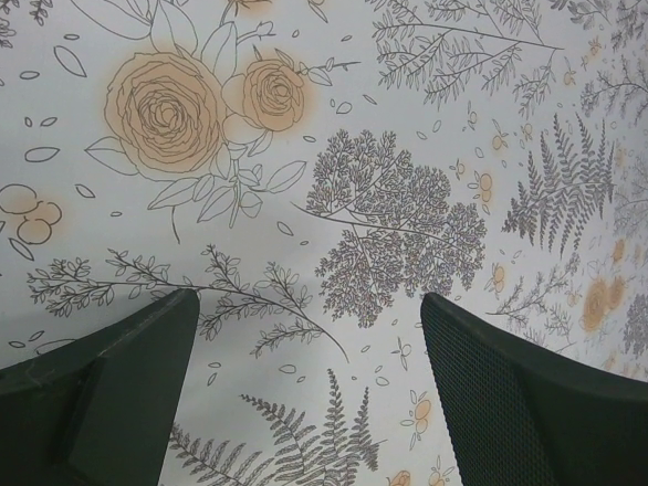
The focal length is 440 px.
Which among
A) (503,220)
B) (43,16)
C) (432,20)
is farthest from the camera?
(503,220)

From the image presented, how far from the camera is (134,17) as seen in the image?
13.0 centimetres

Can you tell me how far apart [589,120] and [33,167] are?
0.342m

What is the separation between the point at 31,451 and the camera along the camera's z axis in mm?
62

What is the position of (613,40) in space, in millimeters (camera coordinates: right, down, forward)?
(210, -147, 320)

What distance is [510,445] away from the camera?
0.274 feet

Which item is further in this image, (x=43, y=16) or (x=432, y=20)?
(x=432, y=20)

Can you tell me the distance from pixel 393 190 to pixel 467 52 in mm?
87

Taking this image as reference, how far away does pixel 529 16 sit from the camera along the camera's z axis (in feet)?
0.831

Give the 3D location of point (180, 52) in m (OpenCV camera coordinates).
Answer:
(-0.046, -0.062, 0.139)

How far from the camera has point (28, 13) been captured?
114 millimetres

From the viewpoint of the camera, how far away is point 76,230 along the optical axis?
0.417 feet

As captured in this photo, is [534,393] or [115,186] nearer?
[534,393]

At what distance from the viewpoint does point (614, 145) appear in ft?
1.130

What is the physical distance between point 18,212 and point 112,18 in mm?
63

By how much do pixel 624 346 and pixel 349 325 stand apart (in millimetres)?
355

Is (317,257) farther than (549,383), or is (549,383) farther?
(317,257)

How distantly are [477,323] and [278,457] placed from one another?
11.9 centimetres

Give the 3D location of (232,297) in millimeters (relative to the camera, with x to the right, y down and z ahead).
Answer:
(-34, 20, 161)

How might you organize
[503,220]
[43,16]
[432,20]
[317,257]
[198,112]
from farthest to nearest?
[503,220] → [432,20] → [317,257] → [198,112] → [43,16]

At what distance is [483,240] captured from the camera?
25.4 cm

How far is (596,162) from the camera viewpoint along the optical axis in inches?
12.98

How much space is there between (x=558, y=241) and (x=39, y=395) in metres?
0.323
